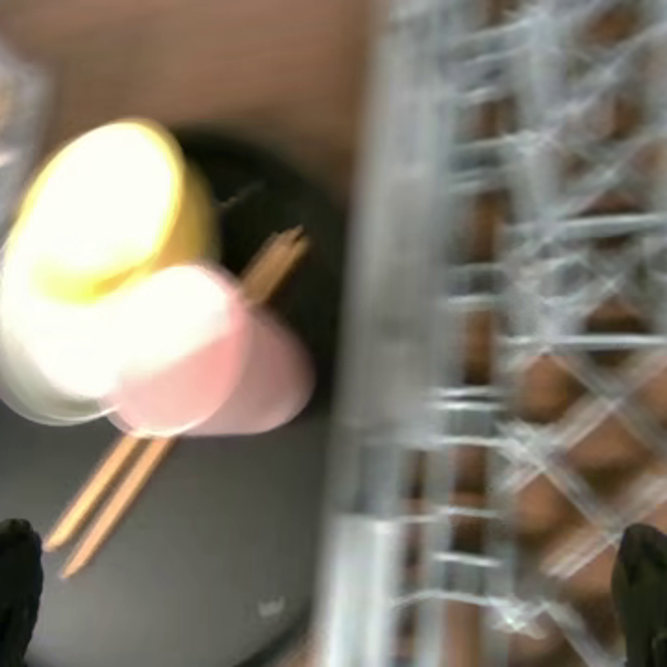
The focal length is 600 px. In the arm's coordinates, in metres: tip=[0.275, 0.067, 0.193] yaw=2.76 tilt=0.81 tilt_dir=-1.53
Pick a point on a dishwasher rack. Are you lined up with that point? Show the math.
Dishwasher rack: pixel (640, 191)
Where the gripper would land if it went straight down: (501, 530)
Gap right in the image ≈ 0.074 m
Gap up in the image ≈ 0.146 m
Image right, in the arm's axes = (cos(yaw), sin(yaw)) = (cos(2.76), sin(2.76)) = (-0.928, 0.372)
Image up, in the arm's axes = (-sin(yaw), cos(yaw)) = (-0.372, -0.928)
Move = gap right × image right + gap up × image up = 0.074 × (-0.928, 0.372) + 0.146 × (-0.372, -0.928) = (-0.123, -0.108) m
Goal = tip + move = (0.275, 0.067) + (-0.123, -0.108) = (0.152, -0.041) m
Distance to move = √((-0.123)² + (-0.108)²) = 0.164 m
Lined up (within 0.02 m)? 0.164 ≥ 0.02, so no
